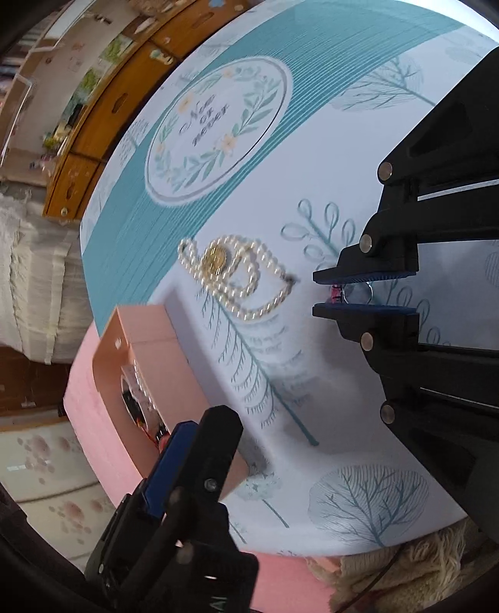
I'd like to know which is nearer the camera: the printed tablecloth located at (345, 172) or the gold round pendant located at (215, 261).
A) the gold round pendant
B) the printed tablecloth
B
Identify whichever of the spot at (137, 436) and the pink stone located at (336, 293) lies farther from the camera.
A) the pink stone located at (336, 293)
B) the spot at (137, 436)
B
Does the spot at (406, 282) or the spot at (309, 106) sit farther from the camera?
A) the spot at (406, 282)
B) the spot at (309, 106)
B
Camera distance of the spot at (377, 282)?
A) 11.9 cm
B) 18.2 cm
A
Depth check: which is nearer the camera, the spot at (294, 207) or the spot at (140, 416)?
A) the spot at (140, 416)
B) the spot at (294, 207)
B
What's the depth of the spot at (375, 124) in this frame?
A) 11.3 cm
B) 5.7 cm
A
